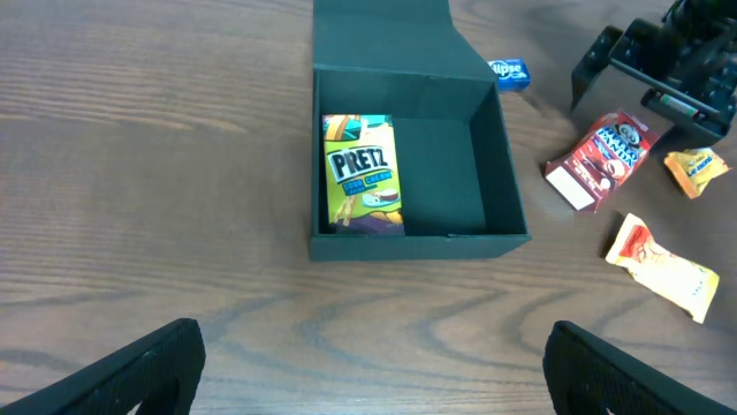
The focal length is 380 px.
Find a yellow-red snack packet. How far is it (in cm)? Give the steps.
Location: (684, 281)
Edges: (617, 236), (711, 299)
Apparent span = sqrt((711 - 617)^2 + (299 - 236)^2) = 113 px
Actual span ≈ 12.1 cm
Depth = focal length * actual span / apparent span = 380 * 12.1 / 113 = 40.7 cm
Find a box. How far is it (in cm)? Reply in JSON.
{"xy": [400, 68], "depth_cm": 39.2}
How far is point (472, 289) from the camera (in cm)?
39.7
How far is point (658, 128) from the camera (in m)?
0.525
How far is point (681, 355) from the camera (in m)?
0.404
